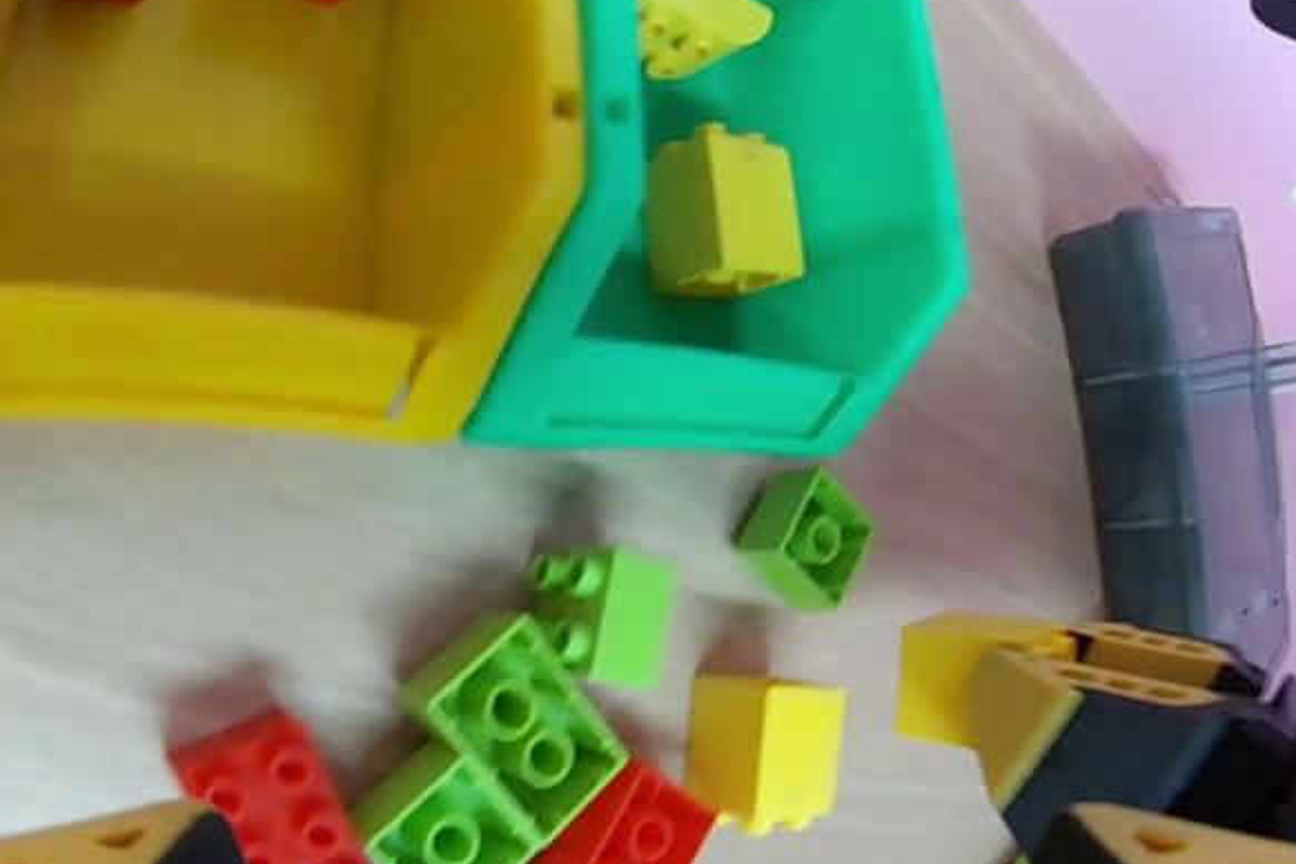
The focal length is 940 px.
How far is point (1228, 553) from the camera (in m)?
0.41
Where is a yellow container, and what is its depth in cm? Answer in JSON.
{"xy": [230, 199], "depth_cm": 19.7}
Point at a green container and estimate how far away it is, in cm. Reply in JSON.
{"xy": [613, 364], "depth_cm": 20.4}
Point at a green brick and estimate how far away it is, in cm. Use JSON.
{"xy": [602, 602], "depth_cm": 21.3}
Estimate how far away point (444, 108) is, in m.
0.19
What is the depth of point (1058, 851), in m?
0.09
